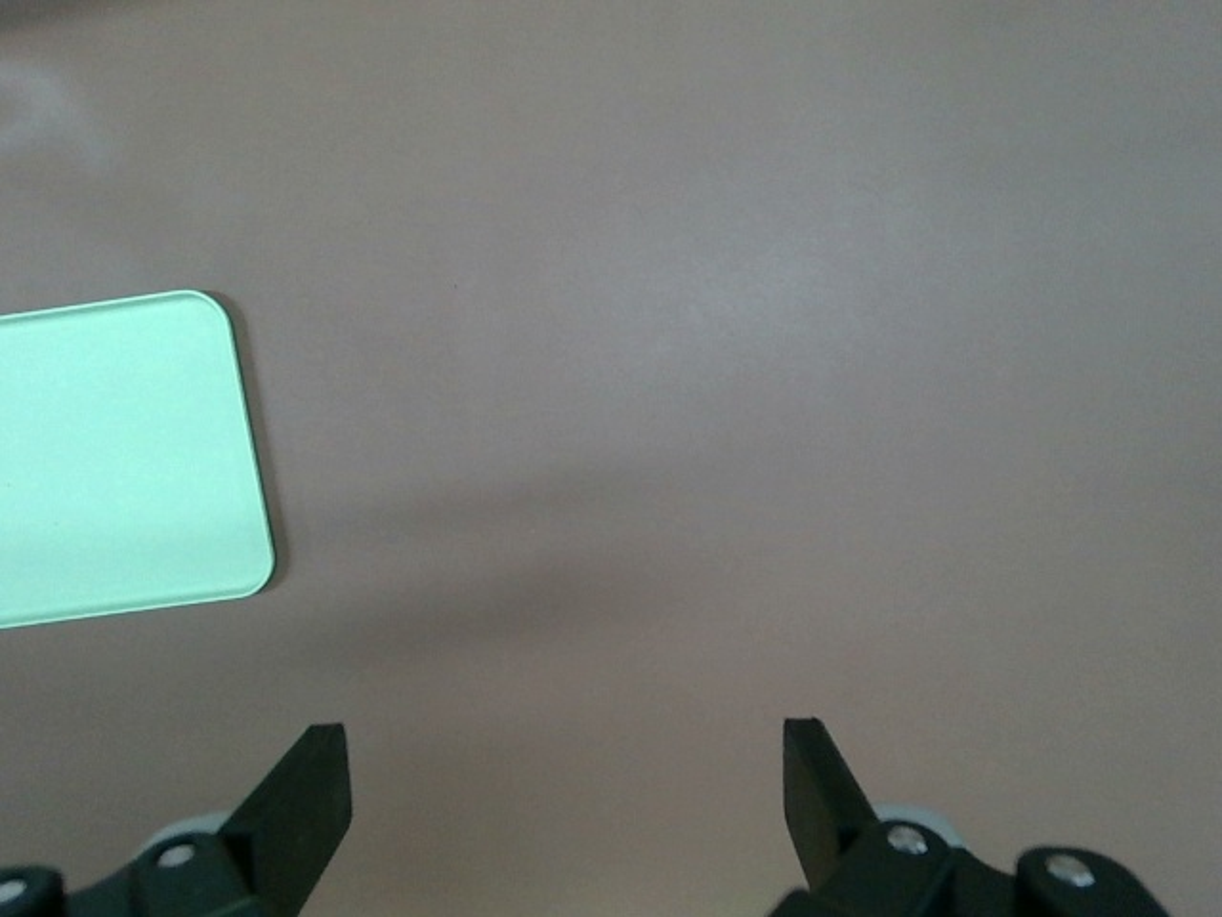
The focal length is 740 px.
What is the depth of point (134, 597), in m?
0.65
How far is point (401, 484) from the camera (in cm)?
63.6
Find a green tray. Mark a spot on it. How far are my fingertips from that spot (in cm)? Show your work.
Where the fingertips would meet: pixel (567, 730), depth ≈ 16.4 cm
Green tray: pixel (134, 511), depth ≈ 64.0 cm
Forward = object depth − fingertip depth = 64.0 − 16.4 = 47.6 cm
Right of the fingertips ≈ -40.9 cm
Down from the fingertips ≈ -1.7 cm
Straight-line distance = √(forward² + right² + down²) = √(47.6² + (-40.9)² + (-1.7)²) = 62.8 cm
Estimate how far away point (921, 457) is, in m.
0.62
